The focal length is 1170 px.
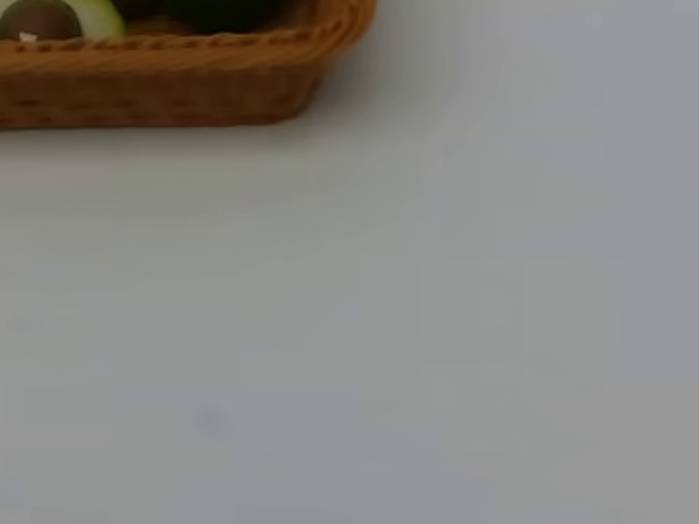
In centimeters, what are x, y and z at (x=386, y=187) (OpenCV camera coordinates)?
(1.6, -3.3, 52.8)

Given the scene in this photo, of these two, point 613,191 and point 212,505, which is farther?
point 613,191

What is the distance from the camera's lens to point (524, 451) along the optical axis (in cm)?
43.9

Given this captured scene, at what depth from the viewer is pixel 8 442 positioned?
443 mm

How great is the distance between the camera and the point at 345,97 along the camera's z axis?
1.870 ft

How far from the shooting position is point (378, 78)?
22.77 inches

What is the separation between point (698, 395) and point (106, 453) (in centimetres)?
22.2

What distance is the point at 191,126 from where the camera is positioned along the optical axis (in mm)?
556

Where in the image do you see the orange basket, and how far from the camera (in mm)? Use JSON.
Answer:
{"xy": [58, 85], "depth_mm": 515}

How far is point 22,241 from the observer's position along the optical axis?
1.674ft

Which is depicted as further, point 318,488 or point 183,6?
point 183,6

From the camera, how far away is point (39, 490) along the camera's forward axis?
429 mm

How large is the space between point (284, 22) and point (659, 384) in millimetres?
269

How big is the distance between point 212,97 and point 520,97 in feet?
0.49

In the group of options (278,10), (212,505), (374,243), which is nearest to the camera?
(212,505)

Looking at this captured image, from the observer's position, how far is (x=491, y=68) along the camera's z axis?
0.58m

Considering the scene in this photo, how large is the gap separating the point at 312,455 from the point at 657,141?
0.737 ft

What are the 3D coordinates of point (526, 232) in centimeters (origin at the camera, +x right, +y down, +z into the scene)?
(7.5, -1.3, 50.9)
